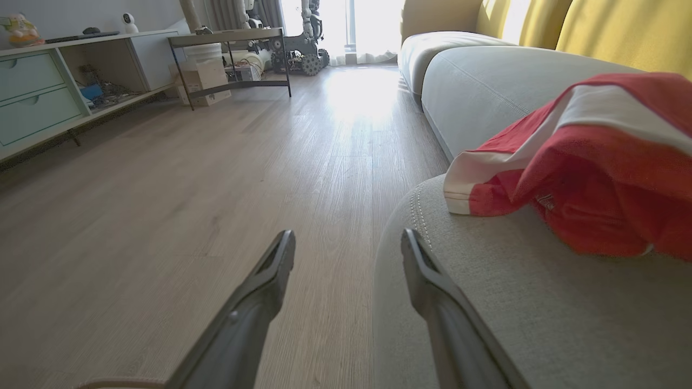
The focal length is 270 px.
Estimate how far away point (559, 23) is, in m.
1.196
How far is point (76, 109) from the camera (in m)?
1.320
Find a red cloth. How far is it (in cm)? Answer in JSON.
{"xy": [580, 136], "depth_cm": 12.9}
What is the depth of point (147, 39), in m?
1.693
